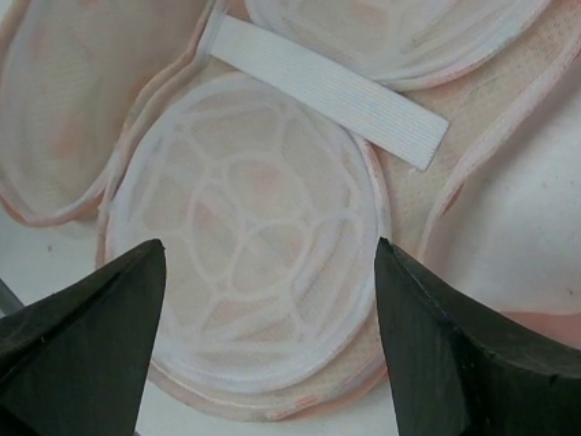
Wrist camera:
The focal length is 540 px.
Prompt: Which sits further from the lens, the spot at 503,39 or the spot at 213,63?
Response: The farther one is the spot at 213,63.

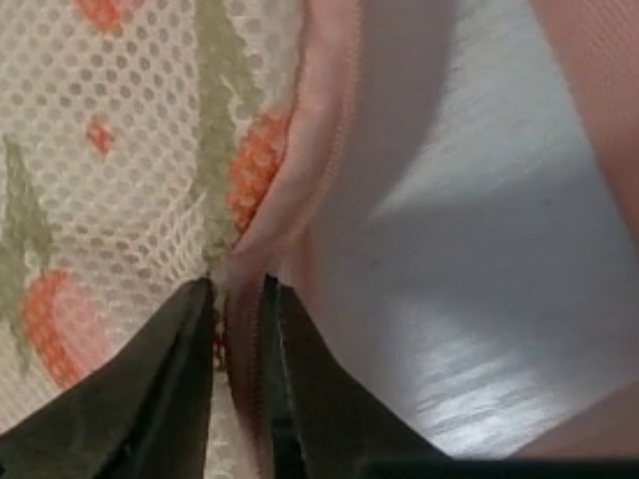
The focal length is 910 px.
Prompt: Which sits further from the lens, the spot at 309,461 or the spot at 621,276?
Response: The farther one is the spot at 621,276.

